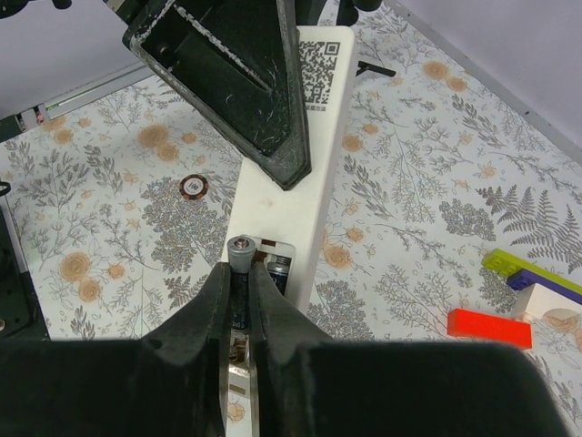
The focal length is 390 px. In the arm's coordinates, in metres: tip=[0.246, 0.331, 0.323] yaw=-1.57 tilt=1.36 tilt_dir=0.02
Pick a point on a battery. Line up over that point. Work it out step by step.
Battery: at (243, 250)
Spot straight below the gripper: (239, 271)
Error right in the picture ~ 0.002 m
Error up in the picture ~ 0.001 m
Picture right, in the arm's axes = (cos(yaw), sin(yaw)) = (cos(-1.57), sin(-1.57)) = (0.001, -1.000)
Picture up, in the arm's axes = (-sin(yaw), cos(yaw)) = (1.000, 0.001)
Move = error right * picture right + error up * picture up = 0.002 * (0.001, -1.000) + 0.001 * (1.000, 0.001) = (0.001, -0.002) m
New position = tip + move = (0.246, 0.331) + (0.001, -0.002) = (0.247, 0.329) m
Distance to move = sqrt(0.001**2 + (-0.002)**2) = 0.002 m
Already lined up (within 0.02 m)? 0.002 < 0.02, so yes
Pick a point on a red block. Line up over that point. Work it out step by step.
Red block: at (489, 328)
Spot straight below the gripper: (239, 271)
Error right in the picture ~ 0.241 m
Error up in the picture ~ 0.041 m, ignoring height (the point only appears below the landing spot because of the viewpoint)
Picture right, in the arm's axes = (cos(yaw), sin(yaw)) = (cos(-1.57), sin(-1.57)) = (0.001, -1.000)
Picture up, in the arm's axes = (-sin(yaw), cos(yaw)) = (1.000, 0.001)
Move = error right * picture right + error up * picture up = 0.241 * (0.001, -1.000) + 0.041 * (1.000, 0.001) = (0.041, -0.241) m
New position = tip + move = (0.246, 0.331) + (0.041, -0.241) = (0.287, 0.090) m
Distance to move = sqrt(0.041**2 + (-0.241)**2) = 0.244 m
Already lined up (within 0.02 m)? 0.244 >= 0.02, so no
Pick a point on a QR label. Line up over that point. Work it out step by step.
QR label: at (316, 73)
Spot straight below the gripper: (239, 271)
Error right in the picture ~ 0.032 m
Error up in the picture ~ 0.067 m
Picture right, in the arm's axes = (cos(yaw), sin(yaw)) = (cos(-1.57), sin(-1.57)) = (0.001, -1.000)
Picture up, in the arm's axes = (-sin(yaw), cos(yaw)) = (1.000, 0.001)
Move = error right * picture right + error up * picture up = 0.032 * (0.001, -1.000) + 0.067 * (1.000, 0.001) = (0.067, -0.032) m
New position = tip + move = (0.246, 0.331) + (0.067, -0.032) = (0.313, 0.299) m
Distance to move = sqrt(0.067**2 + (-0.032)**2) = 0.074 m
Already lined up (within 0.02 m)? 0.074 >= 0.02, so no
